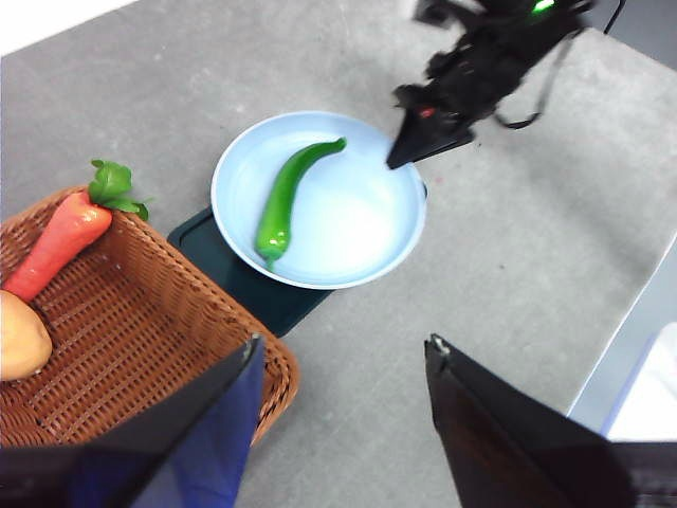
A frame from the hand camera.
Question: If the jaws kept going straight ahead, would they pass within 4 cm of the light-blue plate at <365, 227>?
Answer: no

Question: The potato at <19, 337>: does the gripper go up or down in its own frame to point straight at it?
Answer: In the gripper's frame, the vertical direction toward the potato at <19, 337> is down.

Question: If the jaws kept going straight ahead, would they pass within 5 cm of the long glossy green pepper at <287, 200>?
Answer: no

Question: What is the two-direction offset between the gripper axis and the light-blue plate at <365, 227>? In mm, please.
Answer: To center the light-blue plate at <365, 227> on the tool axis, the gripper moves 21 mm to the right and 83 mm down.

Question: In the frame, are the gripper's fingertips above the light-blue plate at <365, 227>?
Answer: No.

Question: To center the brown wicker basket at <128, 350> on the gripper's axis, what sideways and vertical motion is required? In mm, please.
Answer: Move the gripper 189 mm to the left and 153 mm down.

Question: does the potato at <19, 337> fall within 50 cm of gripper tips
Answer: yes

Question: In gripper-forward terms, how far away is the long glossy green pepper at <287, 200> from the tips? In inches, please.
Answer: Estimated 14.4 in.

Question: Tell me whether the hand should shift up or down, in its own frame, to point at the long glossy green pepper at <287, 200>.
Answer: You'd move down.

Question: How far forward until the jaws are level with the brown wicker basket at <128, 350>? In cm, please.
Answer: Approx. 24.8 cm.

